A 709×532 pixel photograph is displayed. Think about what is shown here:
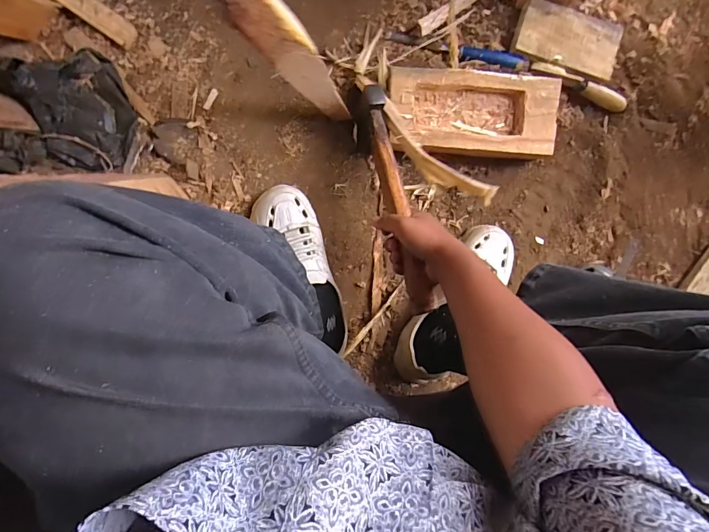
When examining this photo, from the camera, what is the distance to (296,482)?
9.45 inches

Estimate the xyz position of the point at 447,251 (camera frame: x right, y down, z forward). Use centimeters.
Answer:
(10.6, -1.7, 44.3)

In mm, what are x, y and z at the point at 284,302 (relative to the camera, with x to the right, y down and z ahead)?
(-75, 39, 414)

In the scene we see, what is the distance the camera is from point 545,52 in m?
0.650

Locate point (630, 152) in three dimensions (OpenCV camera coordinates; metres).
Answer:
(0.511, -0.210, 0.719)

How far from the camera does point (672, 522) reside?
20.6 centimetres

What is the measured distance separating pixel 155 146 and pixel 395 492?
0.584m

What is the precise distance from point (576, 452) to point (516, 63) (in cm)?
61.9

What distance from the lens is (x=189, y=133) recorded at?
1.994 ft

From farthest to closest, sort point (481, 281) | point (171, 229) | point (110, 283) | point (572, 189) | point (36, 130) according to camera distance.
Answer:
1. point (572, 189)
2. point (36, 130)
3. point (481, 281)
4. point (171, 229)
5. point (110, 283)

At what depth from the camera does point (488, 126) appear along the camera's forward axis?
643 mm

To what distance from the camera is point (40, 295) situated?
0.631 ft

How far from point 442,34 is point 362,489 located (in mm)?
675

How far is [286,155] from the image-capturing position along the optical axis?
638 millimetres

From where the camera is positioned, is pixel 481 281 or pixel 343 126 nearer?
pixel 481 281

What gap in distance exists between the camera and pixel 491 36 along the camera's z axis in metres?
0.668

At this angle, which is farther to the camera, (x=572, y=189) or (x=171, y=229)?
(x=572, y=189)

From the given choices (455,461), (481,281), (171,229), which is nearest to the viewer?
(171,229)

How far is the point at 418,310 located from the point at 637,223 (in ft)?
1.673

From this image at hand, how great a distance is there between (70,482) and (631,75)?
37.54 inches

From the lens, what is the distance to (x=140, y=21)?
60.4 centimetres

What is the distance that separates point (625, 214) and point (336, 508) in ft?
2.455

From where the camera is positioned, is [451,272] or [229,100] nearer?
[451,272]
